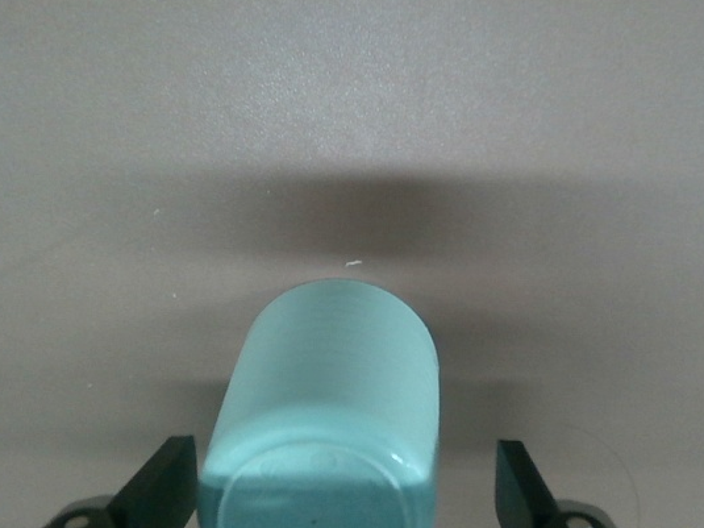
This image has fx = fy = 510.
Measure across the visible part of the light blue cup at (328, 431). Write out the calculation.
Physical size ≈ 5.8 cm
Edges: (216, 426), (437, 436)
Size in pixels = √((437 - 216)² + (436 - 426)²) = 221 px
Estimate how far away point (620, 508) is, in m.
0.21
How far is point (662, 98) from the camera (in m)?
0.18
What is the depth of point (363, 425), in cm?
11.8
